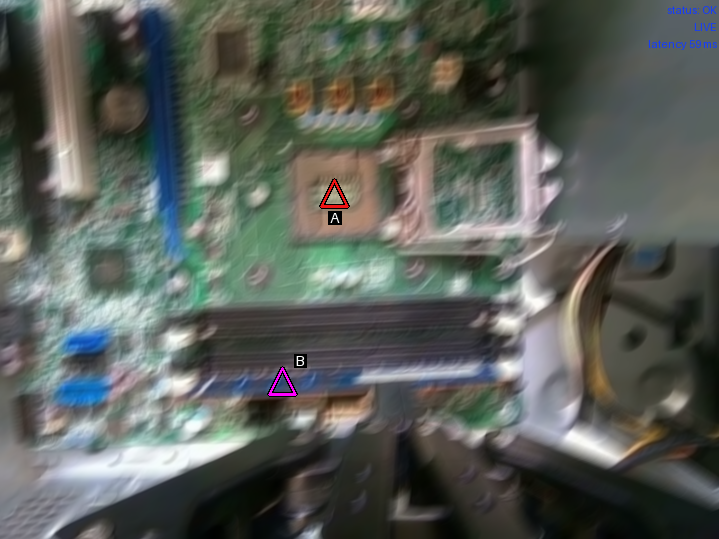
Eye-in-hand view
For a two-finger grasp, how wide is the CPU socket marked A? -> 3.9 centimeters
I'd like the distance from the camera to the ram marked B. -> That's 19.8 centimeters.
